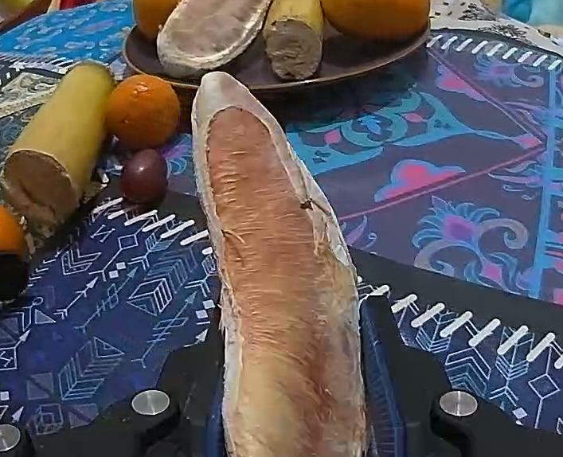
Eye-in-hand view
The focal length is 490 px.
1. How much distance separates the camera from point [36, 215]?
around 18.5 cm
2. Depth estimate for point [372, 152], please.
around 22.2 cm
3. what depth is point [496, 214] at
around 18.7 cm
